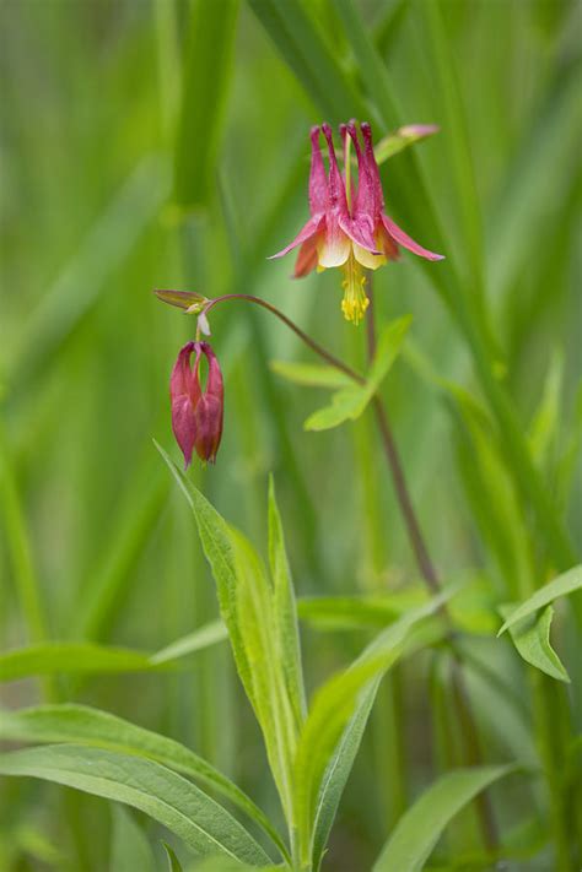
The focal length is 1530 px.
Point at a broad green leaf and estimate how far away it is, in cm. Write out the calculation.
Pixel: (249, 631)
Edge pixels: (157, 447), (290, 822)
Apparent size = sqrt((290 - 157)^2 + (822 - 447)^2) = 398 px
Physical size ≈ 7.5 cm
Depth = focal length * physical size / apparent size = 1530 * 7.5 / 398 = 28.8 cm
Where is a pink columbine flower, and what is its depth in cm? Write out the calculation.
Pixel: (348, 220)
Edge pixels: (340, 126), (357, 323)
Apparent size = sqrt((357 - 340)^2 + (323 - 126)^2) = 198 px
Physical size ≈ 3.9 cm
Depth = focal length * physical size / apparent size = 1530 * 3.9 / 198 = 30.1 cm
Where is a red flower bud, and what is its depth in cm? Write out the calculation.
Pixel: (197, 404)
Edge pixels: (194, 342), (200, 459)
Apparent size = sqrt((200 - 194)^2 + (459 - 342)^2) = 117 px
Physical size ≈ 2.2 cm
Depth = focal length * physical size / apparent size = 1530 * 2.2 / 117 = 28.8 cm
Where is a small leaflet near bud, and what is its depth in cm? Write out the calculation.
Pixel: (183, 299)
Edge pixels: (154, 292), (205, 304)
Apparent size = sqrt((205 - 154)^2 + (304 - 292)^2) = 52 px
Physical size ≈ 1.0 cm
Depth = focal length * physical size / apparent size = 1530 * 1.0 / 52 = 29.4 cm
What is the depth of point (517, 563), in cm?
36.1
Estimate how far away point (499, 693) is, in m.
0.423
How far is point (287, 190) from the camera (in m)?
0.436
